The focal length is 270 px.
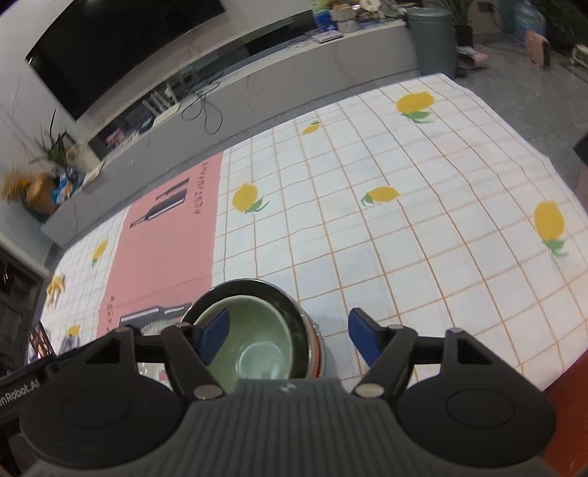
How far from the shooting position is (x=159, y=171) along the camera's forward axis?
1595mm

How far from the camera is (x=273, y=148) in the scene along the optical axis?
1.643 feet

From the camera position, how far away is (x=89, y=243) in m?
0.654

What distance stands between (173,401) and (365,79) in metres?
1.675

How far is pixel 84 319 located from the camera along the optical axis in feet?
1.535

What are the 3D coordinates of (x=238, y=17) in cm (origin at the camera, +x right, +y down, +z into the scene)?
(-29.4, -133.1, 115.5)

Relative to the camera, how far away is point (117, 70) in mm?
1153

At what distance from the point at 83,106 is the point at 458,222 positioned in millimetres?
2039

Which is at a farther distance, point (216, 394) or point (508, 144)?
point (508, 144)

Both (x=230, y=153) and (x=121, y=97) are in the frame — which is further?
(x=121, y=97)

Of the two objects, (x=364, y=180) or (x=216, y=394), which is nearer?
(x=216, y=394)

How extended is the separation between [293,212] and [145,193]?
1579 mm

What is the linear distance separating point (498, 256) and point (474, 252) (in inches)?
1.19

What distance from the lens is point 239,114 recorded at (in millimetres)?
1414

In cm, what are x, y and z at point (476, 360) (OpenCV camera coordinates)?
(5.9, 3.6, 6.7)

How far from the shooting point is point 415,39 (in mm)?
1052

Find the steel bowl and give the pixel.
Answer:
(294,304)

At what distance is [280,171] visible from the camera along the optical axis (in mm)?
452
